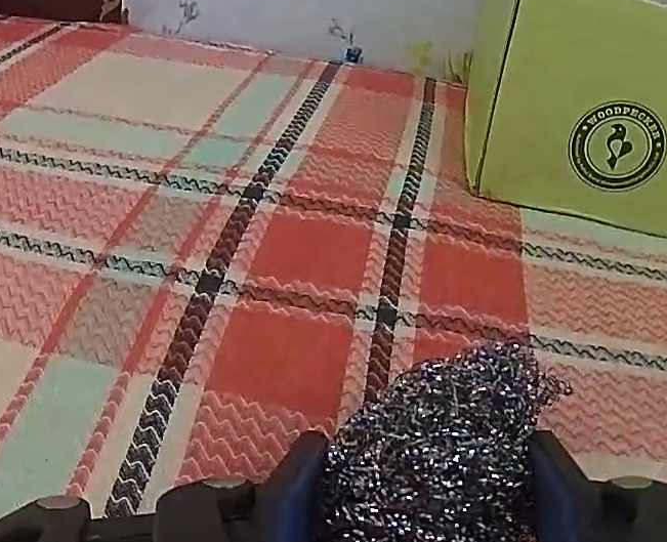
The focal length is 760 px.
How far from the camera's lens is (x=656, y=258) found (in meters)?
0.262

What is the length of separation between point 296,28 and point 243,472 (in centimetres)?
31.0

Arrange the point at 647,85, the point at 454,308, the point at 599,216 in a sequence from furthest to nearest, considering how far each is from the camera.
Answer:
the point at 599,216
the point at 647,85
the point at 454,308

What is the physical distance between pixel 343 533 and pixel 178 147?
19.2 cm

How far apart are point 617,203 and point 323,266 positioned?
0.119 meters

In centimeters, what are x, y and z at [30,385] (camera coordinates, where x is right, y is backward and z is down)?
(-7.5, -17.5, 2.8)

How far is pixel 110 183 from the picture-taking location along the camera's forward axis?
0.836ft

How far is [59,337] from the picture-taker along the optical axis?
190 mm

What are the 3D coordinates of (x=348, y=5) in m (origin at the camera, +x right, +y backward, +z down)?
(0.006, -0.404, -0.146)

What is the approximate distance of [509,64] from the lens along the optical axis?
9.86 inches

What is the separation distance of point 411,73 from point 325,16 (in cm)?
6.2

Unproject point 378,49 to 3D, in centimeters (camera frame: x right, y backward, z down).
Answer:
(2.4, -41.6, -12.4)

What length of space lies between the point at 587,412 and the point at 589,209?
10.7cm

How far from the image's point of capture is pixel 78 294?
205 mm

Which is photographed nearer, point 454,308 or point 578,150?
point 454,308

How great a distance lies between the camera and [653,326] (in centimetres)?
22.8

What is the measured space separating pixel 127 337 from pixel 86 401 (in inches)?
0.97

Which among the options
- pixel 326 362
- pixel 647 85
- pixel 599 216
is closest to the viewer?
pixel 326 362

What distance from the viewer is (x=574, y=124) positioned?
25.8 cm

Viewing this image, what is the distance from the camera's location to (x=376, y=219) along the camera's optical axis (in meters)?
0.256

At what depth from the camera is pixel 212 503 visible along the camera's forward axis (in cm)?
9.9

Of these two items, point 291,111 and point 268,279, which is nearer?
point 268,279

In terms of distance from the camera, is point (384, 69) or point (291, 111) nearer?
point (291, 111)
